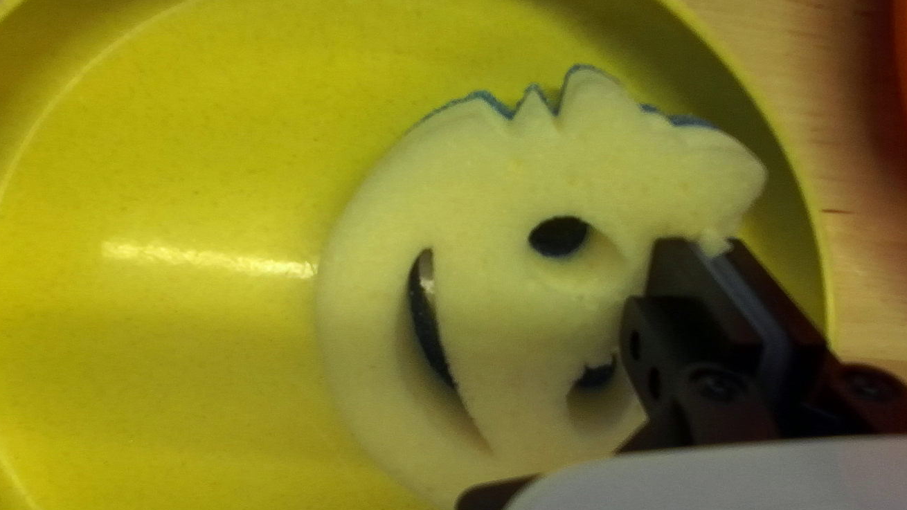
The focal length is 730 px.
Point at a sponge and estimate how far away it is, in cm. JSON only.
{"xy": [472, 216], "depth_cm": 15.4}
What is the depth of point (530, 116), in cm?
14.8
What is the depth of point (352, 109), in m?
0.188
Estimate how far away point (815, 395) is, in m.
0.114
